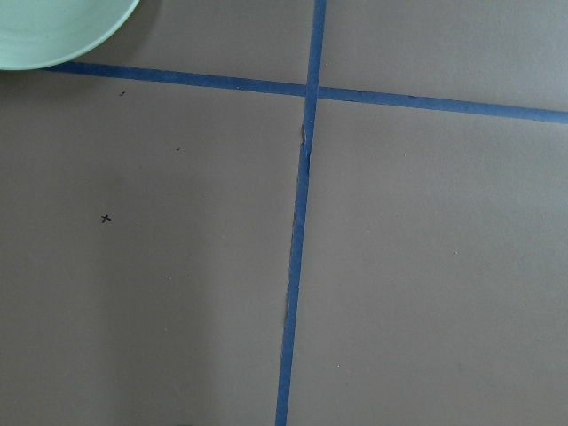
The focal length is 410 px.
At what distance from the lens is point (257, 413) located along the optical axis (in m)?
0.369

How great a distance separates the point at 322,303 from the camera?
36.7cm

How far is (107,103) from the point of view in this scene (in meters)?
0.347

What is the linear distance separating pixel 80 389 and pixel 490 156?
16.43 inches

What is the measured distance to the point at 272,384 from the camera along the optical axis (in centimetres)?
36.8

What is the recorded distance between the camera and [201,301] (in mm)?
361

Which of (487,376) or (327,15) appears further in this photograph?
(487,376)

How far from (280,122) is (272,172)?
1.74 inches

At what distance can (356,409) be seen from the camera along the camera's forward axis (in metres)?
0.373

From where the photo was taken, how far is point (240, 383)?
367 millimetres

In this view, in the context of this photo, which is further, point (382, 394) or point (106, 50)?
point (382, 394)

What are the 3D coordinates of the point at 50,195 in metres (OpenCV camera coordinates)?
(-0.200, -0.014, 0.349)

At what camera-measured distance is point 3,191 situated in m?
0.346

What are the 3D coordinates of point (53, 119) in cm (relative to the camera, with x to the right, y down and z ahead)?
(-19.5, -7.8, 34.5)

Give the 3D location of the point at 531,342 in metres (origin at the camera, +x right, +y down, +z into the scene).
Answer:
(0.227, 0.121, 0.378)

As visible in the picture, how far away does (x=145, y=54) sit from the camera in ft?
1.136

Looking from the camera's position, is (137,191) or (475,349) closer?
(137,191)

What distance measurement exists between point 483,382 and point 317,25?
355mm

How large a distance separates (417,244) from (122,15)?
1.007 ft

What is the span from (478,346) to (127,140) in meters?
0.363

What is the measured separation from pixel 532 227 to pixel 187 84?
332 mm
